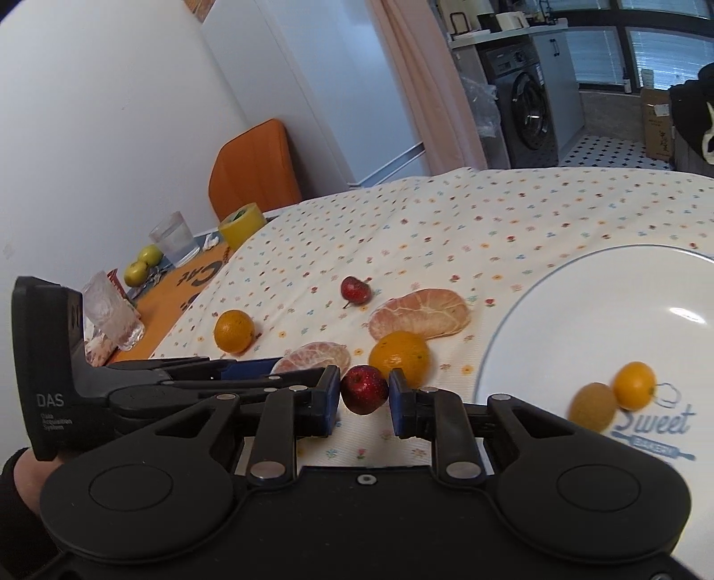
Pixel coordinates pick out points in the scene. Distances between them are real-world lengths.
Going straight from the point at (375, 438) to the point at (489, 394) covers 7.9 cm.
Going straight from the point at (241, 499) to the point at (472, 269) covers 25.0 cm.
Going straight from the point at (238, 51) to the point at (231, 142) covers 37.1 cm.
The point at (241, 499) sits 4.8 cm from the camera.
